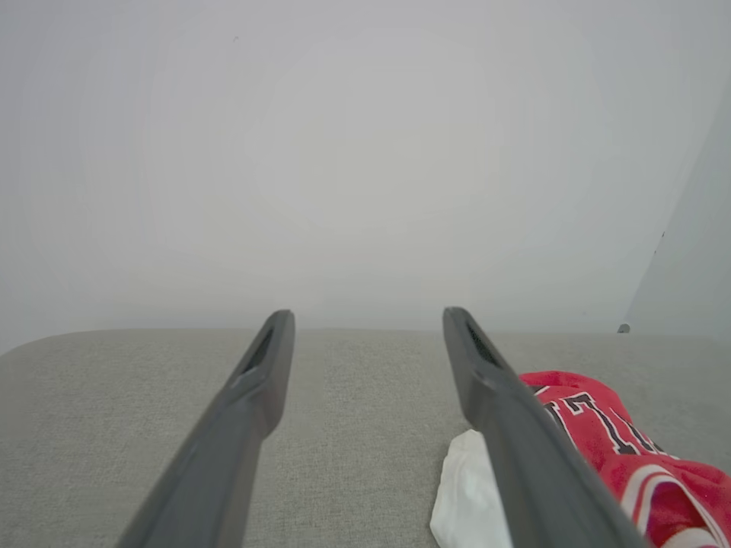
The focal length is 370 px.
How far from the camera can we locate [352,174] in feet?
1.81

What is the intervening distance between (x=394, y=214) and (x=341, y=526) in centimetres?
43.1

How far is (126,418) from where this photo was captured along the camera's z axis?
333 millimetres

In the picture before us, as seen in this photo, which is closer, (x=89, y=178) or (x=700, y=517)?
(x=700, y=517)

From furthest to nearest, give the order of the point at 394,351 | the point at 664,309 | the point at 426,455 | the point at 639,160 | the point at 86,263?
the point at 664,309 > the point at 639,160 > the point at 86,263 > the point at 394,351 > the point at 426,455

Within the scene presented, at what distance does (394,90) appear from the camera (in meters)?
0.51

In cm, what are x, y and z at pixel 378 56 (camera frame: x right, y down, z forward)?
(1.7, -29.1, 49.0)

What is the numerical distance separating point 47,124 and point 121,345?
292 millimetres

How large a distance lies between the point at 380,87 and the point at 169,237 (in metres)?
0.36

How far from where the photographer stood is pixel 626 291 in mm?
764

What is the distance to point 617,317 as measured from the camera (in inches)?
31.06

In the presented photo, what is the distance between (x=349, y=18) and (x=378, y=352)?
0.42m

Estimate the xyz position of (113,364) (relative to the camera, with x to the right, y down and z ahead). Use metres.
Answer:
(-0.269, 0.097, 0.401)

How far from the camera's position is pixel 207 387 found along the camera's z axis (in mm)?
371

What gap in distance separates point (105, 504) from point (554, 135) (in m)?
0.70

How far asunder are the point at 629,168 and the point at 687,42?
8.34 inches

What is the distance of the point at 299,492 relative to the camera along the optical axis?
277 mm

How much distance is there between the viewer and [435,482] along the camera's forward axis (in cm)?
28.9

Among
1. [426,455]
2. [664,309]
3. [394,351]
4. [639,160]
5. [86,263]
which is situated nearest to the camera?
[426,455]

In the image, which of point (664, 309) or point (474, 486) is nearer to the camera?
point (474, 486)

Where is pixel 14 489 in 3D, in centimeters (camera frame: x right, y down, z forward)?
(-25.4, 15.7, 26.4)

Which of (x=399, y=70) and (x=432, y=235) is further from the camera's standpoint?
(x=432, y=235)

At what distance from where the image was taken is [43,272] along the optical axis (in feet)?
1.73
